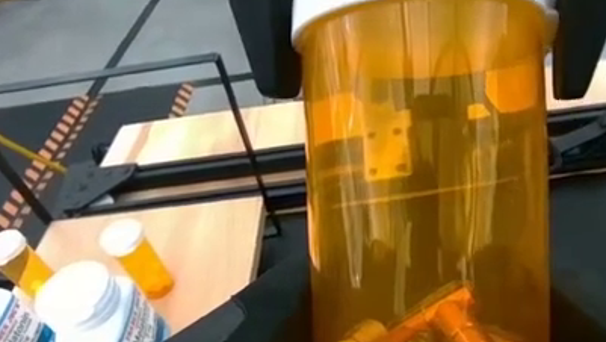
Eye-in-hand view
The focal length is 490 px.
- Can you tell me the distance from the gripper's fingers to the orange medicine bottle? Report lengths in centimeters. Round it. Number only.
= 5
